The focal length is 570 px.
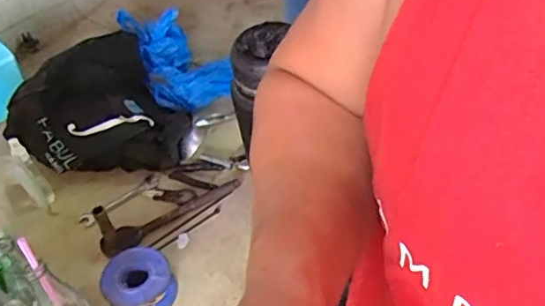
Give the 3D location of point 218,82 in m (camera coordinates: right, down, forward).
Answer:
(-0.106, -0.135, 1.132)

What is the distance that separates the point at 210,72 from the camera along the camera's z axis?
3.767 ft

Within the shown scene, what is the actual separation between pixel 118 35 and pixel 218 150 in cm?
32.0

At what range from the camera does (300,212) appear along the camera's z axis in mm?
332

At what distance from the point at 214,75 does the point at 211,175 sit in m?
0.234

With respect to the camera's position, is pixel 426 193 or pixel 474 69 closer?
pixel 474 69

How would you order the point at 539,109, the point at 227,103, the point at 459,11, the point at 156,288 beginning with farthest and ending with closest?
the point at 227,103 > the point at 156,288 > the point at 459,11 > the point at 539,109

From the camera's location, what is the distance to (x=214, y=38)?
1.326m

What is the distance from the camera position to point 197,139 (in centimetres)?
103.9

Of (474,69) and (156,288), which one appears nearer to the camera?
(474,69)

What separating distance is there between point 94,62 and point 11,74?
0.531 ft

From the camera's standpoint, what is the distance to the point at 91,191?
1.001 m

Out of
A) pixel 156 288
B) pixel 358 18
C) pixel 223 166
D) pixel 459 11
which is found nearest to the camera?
pixel 459 11

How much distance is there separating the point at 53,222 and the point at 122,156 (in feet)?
0.535

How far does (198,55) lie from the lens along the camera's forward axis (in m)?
1.283

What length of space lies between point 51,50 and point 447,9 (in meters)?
1.266

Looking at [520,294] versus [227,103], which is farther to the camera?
[227,103]

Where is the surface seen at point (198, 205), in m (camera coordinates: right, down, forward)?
(-0.124, 0.090, 0.958)

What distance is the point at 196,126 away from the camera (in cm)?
105.2

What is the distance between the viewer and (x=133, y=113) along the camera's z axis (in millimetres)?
1037

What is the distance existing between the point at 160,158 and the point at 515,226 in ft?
2.783

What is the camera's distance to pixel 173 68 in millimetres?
1182

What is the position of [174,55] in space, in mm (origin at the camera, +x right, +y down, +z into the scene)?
(-201, -196, 1196)
